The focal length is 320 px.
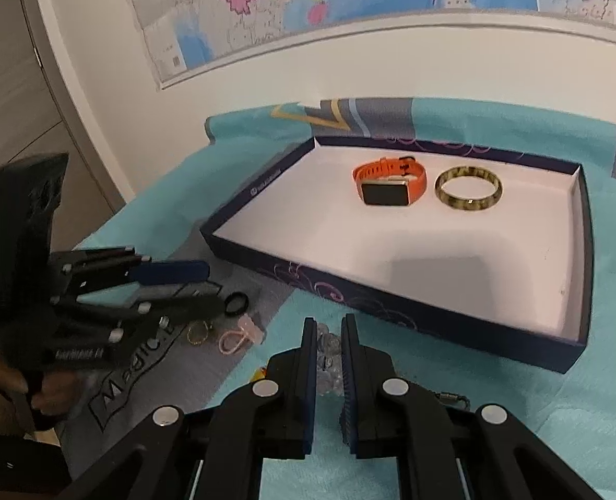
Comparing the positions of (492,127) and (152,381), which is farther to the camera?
(492,127)

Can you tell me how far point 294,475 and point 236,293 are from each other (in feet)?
0.48

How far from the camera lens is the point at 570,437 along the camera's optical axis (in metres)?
0.10

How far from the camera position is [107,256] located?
21.1cm

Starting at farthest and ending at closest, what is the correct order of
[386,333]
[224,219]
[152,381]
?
[224,219] > [152,381] > [386,333]

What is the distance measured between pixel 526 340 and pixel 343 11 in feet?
1.34

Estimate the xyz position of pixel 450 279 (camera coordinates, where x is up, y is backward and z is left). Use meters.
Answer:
(-0.020, -0.197, -0.094)

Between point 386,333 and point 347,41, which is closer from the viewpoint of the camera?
point 386,333

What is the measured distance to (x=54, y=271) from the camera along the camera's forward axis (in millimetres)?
173

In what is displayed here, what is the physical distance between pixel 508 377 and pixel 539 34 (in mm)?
331

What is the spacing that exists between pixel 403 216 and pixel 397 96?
210 mm

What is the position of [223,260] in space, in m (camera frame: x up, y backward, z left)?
(-0.010, -0.288, 0.078)

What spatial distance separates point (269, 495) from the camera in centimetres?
12.9

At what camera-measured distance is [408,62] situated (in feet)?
1.08

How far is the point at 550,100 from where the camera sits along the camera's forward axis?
0.25 metres

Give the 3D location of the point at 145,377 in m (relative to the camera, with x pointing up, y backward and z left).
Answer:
(-0.097, -0.208, 0.125)

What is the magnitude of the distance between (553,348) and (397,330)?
93 mm

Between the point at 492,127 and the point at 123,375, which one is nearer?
the point at 123,375

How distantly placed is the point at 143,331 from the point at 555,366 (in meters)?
0.22

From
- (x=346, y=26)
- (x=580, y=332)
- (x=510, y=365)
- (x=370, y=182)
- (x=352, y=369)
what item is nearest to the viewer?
(x=352, y=369)

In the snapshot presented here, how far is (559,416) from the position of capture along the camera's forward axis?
0.11 metres

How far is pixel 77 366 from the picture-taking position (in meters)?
0.12

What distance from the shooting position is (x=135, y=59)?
647 mm
